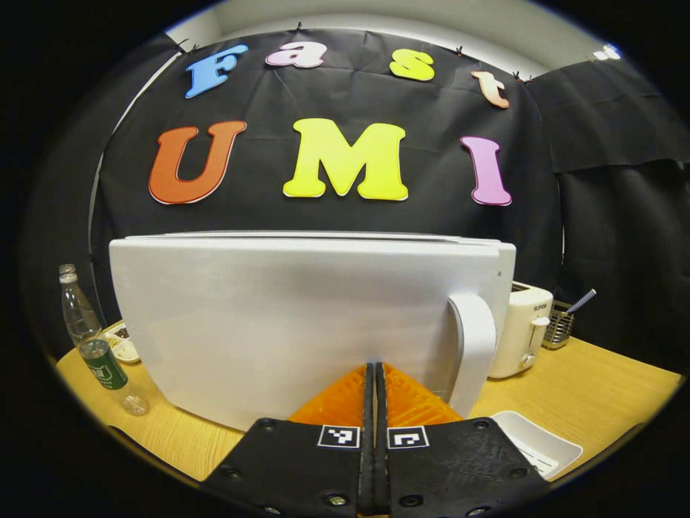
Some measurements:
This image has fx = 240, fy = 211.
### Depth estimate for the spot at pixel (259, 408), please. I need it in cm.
15.2 cm

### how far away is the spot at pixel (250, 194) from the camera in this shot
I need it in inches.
22.4 in

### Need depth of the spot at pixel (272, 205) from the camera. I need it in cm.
58.2 cm

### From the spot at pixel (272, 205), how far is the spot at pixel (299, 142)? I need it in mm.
214 mm

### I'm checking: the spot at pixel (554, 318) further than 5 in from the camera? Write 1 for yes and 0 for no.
1

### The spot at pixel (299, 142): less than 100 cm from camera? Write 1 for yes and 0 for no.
1

